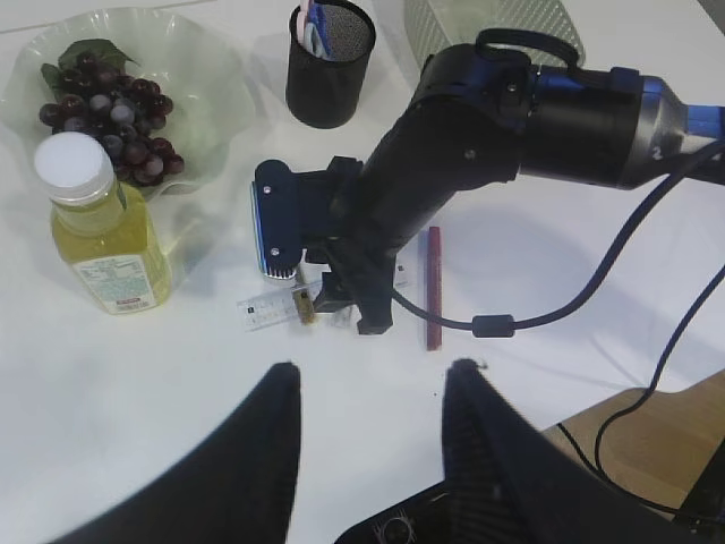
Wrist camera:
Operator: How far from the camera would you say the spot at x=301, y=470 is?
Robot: about 468 millimetres
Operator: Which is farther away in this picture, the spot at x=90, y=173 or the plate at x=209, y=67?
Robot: the plate at x=209, y=67
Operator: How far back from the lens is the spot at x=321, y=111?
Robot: about 592 millimetres
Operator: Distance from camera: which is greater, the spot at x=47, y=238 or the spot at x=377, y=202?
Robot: the spot at x=47, y=238
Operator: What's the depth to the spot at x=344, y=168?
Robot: about 373 millimetres
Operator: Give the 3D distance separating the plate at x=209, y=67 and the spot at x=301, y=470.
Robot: about 408 millimetres
